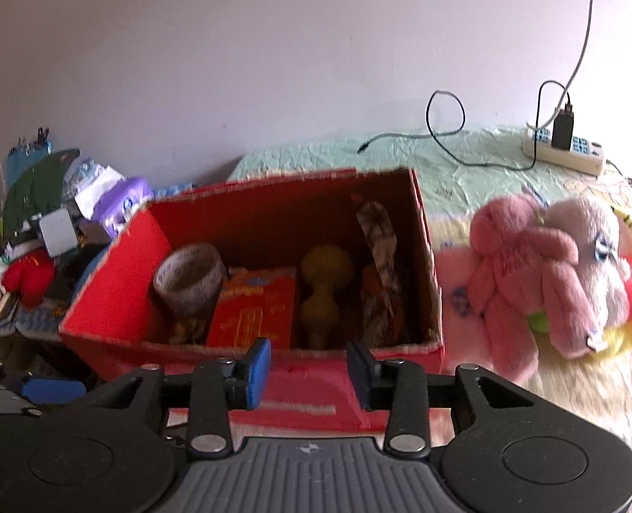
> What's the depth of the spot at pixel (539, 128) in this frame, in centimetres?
I'd estimate 45.6 centimetres.
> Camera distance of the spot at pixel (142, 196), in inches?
The spot at pixel (142, 196) sits about 25.6 inches away.
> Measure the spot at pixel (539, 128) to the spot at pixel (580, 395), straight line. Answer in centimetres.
Best guess: 44.1 centimetres.
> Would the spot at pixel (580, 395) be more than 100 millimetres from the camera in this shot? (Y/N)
Y
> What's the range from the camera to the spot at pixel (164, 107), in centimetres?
The spot at pixel (164, 107) sits about 66.8 centimetres away.
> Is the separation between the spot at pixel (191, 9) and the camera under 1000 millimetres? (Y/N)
Y
